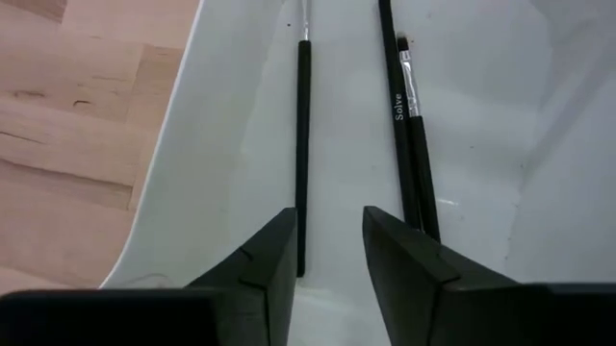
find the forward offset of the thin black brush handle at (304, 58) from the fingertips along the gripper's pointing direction I'd say 6.2 centimeters.
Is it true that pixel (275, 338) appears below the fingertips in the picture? Yes.
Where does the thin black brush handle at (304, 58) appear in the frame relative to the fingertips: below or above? The thin black brush handle at (304, 58) appears above the fingertips in the frame.
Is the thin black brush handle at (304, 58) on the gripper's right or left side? Confirmed: left.
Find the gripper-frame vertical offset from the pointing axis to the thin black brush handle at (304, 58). Shift 5.4 centimeters up.
